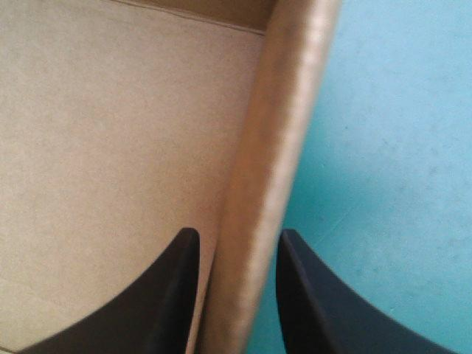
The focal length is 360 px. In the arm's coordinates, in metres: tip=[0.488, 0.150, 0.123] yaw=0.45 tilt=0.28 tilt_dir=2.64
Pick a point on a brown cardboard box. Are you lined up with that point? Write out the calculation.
Brown cardboard box: at (133, 141)
Where the gripper would land: (252, 222)
Error right in the image ≈ -0.053 m
Error up in the image ≈ 0.033 m
Image right, in the arm's axes = (cos(yaw), sin(yaw)) = (cos(0.45), sin(0.45)) = (0.900, 0.435)
Image up, in the arm's axes = (-sin(yaw), cos(yaw)) = (-0.435, 0.900)
Move = error right × image right + error up × image up = -0.053 × (0.900, 0.435) + 0.033 × (-0.435, 0.900) = (-0.062, 0.007) m
Target = tip + move = (0.488, 0.150) + (-0.062, 0.007) = (0.426, 0.157) m
Distance to move = √((-0.062)² + 0.007²) = 0.062 m
Lined up (within 0.02 m)? 0.062 ≥ 0.02, so no
